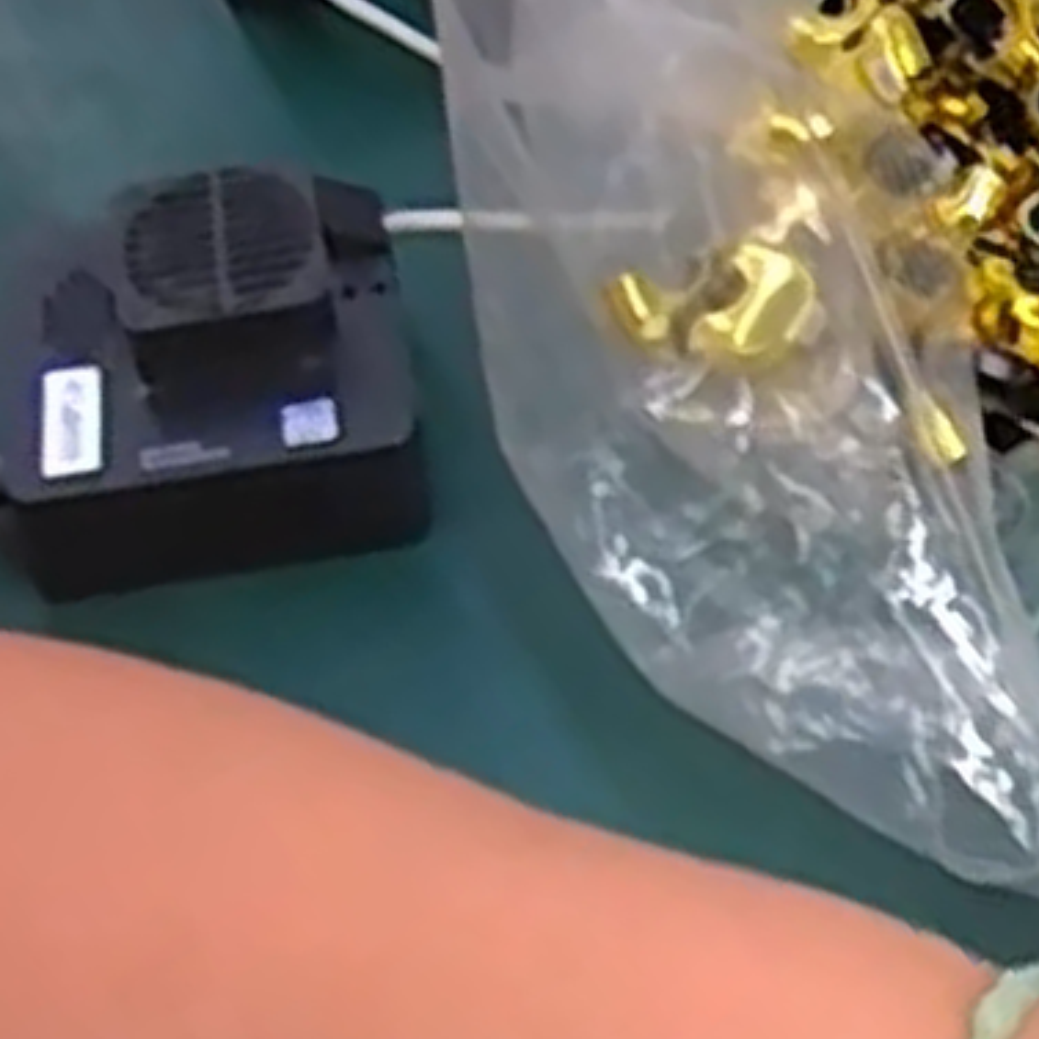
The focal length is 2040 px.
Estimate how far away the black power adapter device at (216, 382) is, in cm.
40.6
